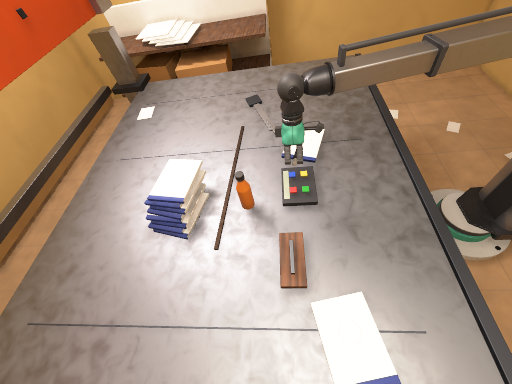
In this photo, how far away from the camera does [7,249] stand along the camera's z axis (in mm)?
1855

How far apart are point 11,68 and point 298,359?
134.8 cm

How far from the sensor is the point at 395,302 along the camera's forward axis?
2.201 ft

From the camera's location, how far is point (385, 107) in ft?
3.823

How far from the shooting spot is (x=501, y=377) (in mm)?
549

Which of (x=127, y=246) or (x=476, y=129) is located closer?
(x=127, y=246)

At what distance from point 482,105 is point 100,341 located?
3.065 m

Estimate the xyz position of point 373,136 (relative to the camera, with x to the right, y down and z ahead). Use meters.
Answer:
(0.524, -0.248, 1.073)

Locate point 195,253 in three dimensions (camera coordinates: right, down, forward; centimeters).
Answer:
(-21.5, 21.8, 85.4)

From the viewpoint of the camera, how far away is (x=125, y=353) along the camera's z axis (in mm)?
694

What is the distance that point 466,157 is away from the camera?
180.1cm

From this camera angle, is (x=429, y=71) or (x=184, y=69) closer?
(x=429, y=71)

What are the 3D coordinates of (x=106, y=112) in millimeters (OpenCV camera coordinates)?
(-1881, -1000, 3027)

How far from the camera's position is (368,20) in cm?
239.8

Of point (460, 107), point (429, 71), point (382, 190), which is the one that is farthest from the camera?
point (460, 107)

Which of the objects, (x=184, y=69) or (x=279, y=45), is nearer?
(x=184, y=69)

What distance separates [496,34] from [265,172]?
2.512 feet

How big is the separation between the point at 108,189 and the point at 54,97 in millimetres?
2073

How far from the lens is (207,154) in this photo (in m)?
1.166

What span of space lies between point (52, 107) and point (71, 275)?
2317 millimetres

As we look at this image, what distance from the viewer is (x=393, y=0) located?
7.430 ft

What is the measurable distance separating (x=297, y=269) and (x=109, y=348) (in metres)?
0.603

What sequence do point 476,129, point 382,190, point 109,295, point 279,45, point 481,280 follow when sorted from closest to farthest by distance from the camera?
point 109,295
point 382,190
point 481,280
point 476,129
point 279,45
